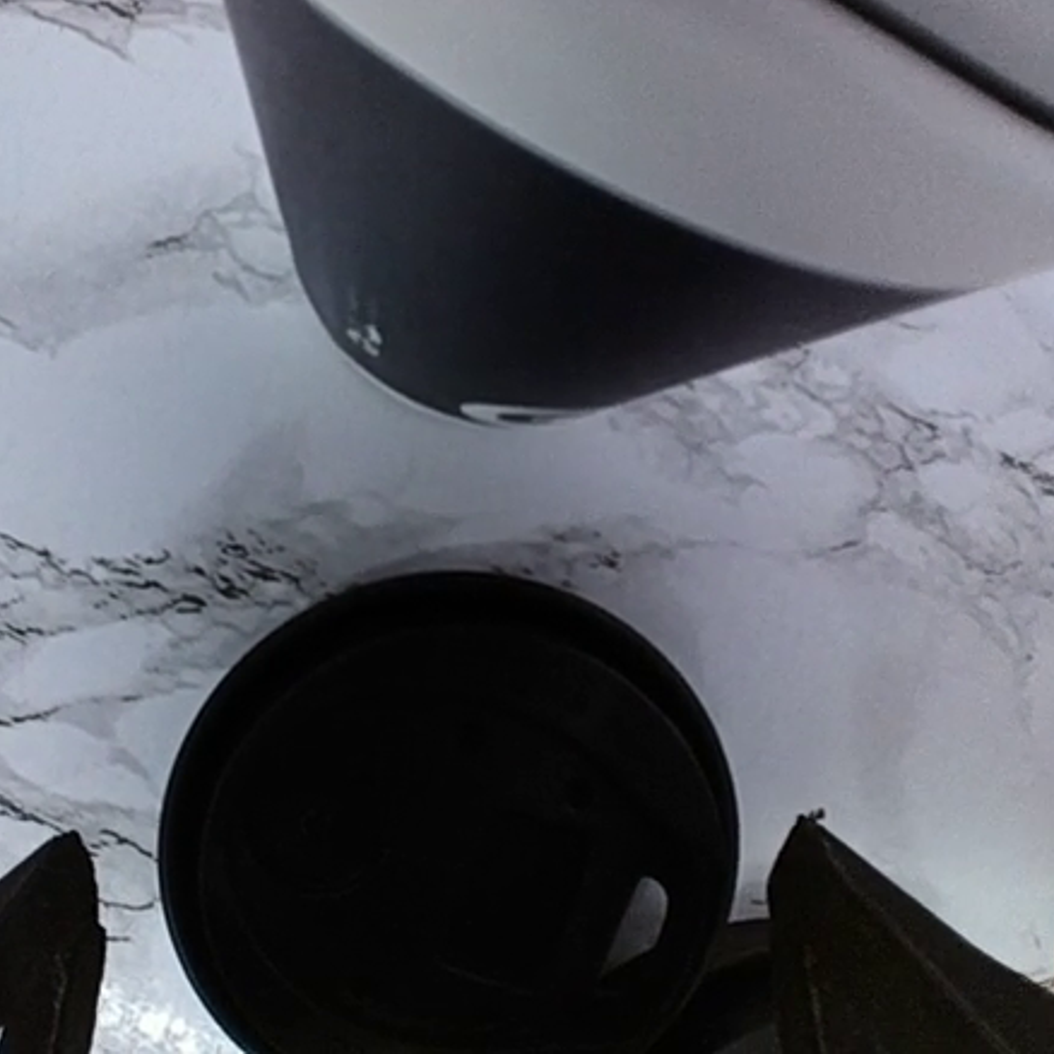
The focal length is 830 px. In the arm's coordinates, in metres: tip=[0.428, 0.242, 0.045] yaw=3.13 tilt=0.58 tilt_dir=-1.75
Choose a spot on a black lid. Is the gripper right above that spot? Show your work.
Black lid: pixel (448, 826)
Going straight down, the gripper lands at: (431, 870)
Error right in the picture ≈ 0.002 m
Error up in the picture ≈ 0.006 m
Picture right, in the arm's axes = (cos(yaw), sin(yaw)) = (cos(3.13), sin(3.13)) = (-1.000, 0.012)
Picture up, in the arm's axes = (-sin(yaw), cos(yaw)) = (-0.012, -1.000)
Move = error right × picture right + error up × picture up = 0.002 × (-1.000, 0.012) + 0.006 × (-0.012, -1.000) = (-0.002, -0.006) m
Goal = tip + move = (0.428, 0.242) + (-0.002, -0.006) = (0.426, 0.236) m
Length of the move = √((-0.002)² + (-0.006)²) = 0.006 m
Lined up (within 0.02 m)? 0.006 < 0.02, so yes
